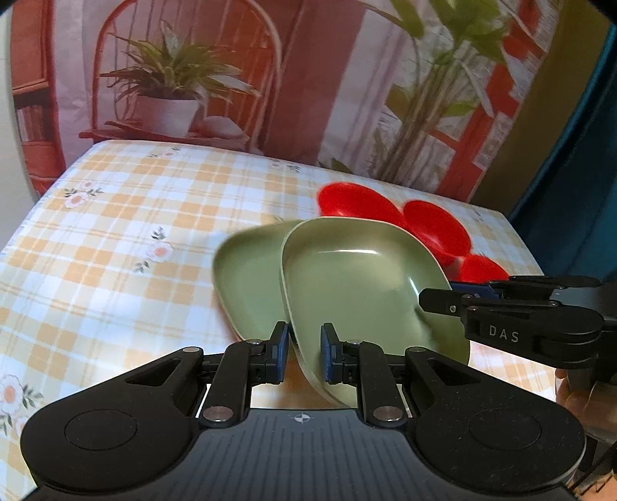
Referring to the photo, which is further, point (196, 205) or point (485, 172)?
point (485, 172)

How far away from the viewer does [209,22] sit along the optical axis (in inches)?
14.22

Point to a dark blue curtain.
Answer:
[571,185]

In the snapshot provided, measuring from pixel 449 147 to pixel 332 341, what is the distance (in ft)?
1.937

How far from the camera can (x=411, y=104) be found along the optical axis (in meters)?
0.481

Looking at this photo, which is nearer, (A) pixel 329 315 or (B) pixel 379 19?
(A) pixel 329 315

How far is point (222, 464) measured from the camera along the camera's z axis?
44 millimetres

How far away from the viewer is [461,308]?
175 mm

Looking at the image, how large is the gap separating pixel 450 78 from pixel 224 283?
1.794 ft

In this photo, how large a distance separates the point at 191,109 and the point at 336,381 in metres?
0.574

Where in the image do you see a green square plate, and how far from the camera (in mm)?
(359,293), 210 mm

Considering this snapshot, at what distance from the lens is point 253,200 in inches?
15.45

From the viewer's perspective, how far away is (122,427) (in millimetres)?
47

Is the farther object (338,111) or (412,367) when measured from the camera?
(338,111)

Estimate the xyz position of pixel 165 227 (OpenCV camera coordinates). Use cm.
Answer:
(-16.5, -4.1, 32.1)

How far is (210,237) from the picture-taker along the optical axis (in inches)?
12.90

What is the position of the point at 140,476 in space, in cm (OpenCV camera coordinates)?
(-3.0, 4.0, 3.6)

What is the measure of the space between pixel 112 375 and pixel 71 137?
651mm

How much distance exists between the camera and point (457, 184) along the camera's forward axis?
599mm
